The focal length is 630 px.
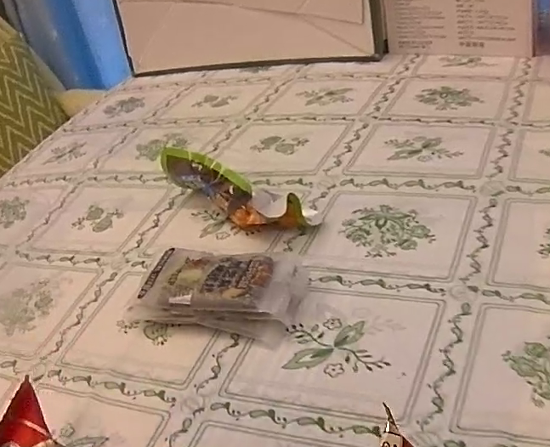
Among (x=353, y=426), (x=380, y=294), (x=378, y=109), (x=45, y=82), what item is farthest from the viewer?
(x=45, y=82)

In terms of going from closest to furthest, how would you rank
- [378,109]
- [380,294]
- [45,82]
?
[380,294] < [378,109] < [45,82]

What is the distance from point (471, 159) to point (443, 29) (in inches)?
8.53

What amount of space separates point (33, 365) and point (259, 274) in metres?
0.131

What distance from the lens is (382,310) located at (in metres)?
0.288

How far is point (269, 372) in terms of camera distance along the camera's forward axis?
271mm

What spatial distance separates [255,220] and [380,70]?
245 mm

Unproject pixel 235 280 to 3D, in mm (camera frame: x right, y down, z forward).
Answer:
(-19, 26, 296)

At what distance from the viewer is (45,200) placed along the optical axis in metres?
0.472

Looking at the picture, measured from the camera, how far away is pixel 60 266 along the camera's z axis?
1.278 ft

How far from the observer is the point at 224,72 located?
0.615 meters

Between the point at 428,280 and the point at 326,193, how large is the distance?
0.107 meters

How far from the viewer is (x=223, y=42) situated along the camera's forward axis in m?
0.610

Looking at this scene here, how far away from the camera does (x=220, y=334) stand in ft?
0.983

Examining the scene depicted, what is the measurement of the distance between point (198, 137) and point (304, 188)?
5.08 inches

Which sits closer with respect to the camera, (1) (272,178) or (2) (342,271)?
(2) (342,271)

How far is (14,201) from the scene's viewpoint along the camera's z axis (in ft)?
1.592

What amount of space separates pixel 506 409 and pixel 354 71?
15.04 inches

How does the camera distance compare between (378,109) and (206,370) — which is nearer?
(206,370)

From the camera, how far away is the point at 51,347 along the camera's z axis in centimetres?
32.4

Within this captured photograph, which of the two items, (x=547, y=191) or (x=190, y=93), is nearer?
(x=547, y=191)

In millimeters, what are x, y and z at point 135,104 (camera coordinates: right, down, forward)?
(-134, -116, 594)

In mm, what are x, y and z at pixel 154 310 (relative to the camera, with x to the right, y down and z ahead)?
(-59, 40, 304)
